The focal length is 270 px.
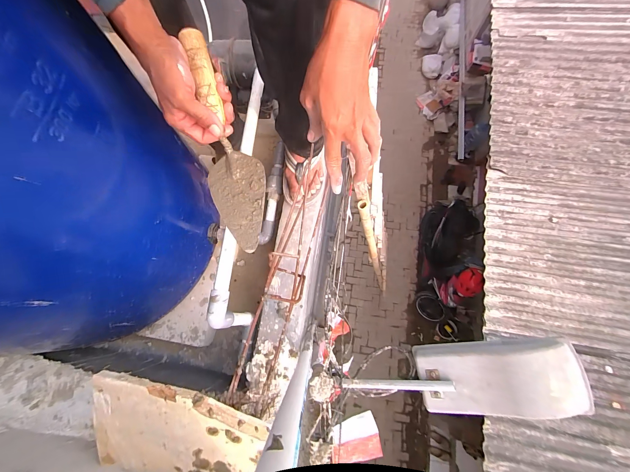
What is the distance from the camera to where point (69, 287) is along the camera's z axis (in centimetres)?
40.7

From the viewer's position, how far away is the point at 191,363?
2.613 feet

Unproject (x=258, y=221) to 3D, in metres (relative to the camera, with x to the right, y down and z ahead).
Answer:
(-0.088, -0.023, 0.424)

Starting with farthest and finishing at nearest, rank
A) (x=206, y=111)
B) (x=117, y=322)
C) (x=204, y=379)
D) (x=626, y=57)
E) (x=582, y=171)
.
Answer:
(x=626, y=57) > (x=582, y=171) > (x=204, y=379) > (x=117, y=322) > (x=206, y=111)

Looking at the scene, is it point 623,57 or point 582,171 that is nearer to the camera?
point 582,171

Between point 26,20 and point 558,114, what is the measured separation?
2.294m

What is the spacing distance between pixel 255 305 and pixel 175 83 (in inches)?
25.73

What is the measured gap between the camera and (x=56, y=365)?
2.043 ft

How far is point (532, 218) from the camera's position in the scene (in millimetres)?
1555

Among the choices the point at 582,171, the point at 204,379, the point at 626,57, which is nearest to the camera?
the point at 204,379

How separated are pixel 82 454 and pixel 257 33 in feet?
2.626

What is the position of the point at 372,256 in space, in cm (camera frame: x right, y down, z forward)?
(44.2, 15.7, 209.0)

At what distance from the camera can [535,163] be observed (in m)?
1.575

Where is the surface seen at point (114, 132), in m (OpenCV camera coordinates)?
(-0.343, -0.177, 0.462)

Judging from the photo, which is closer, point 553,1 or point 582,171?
point 582,171

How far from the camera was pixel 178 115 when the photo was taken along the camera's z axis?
0.361 metres

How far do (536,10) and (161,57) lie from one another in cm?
271.9

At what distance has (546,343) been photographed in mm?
537

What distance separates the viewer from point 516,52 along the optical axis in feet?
5.964

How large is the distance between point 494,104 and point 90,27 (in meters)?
2.009

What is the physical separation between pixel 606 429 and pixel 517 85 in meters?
1.864

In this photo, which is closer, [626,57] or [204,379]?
[204,379]

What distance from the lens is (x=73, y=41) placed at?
0.377 metres
